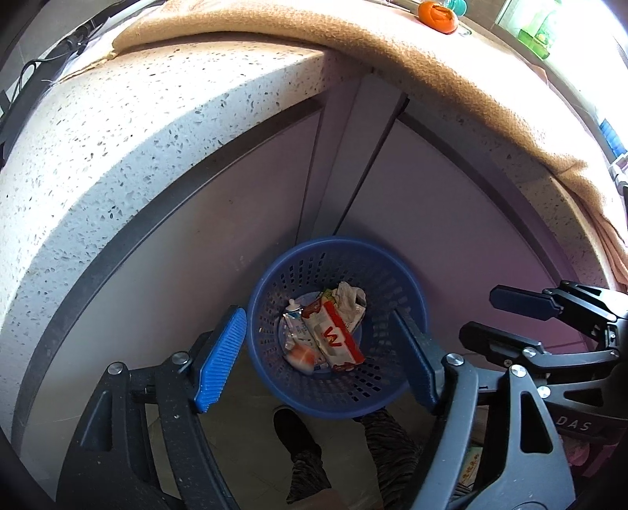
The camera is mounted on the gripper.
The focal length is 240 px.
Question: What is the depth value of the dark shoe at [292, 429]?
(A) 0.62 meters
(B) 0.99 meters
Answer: (A) 0.62 meters

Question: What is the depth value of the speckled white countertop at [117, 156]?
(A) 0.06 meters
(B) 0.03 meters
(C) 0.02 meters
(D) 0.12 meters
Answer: (A) 0.06 meters

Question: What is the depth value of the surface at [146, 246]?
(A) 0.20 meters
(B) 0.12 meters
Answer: (B) 0.12 meters

